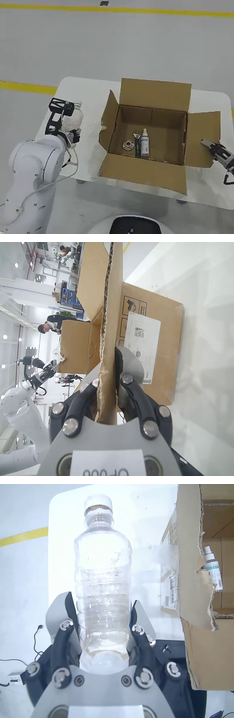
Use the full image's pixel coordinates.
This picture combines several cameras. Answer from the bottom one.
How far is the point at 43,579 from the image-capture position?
108.3 centimetres

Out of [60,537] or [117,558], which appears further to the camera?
[60,537]

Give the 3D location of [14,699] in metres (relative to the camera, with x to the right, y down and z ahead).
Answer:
(-1.249, 1.223, 1.080)

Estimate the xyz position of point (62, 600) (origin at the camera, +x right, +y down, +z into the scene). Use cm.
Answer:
(-5.3, -0.1, 10.2)

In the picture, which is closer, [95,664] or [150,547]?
[95,664]

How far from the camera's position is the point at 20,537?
3.704 feet

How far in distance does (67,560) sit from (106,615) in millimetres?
415

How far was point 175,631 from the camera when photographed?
383 mm

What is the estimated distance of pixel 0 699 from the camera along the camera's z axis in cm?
109.5

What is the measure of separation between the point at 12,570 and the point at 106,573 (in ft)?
5.302

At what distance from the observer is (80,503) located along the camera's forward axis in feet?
1.345

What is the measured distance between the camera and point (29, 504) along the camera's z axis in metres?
1.156

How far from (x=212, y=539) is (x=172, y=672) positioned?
46.9 centimetres

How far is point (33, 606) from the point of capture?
107.5 cm

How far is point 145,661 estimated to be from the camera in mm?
70

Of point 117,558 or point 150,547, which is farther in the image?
point 150,547
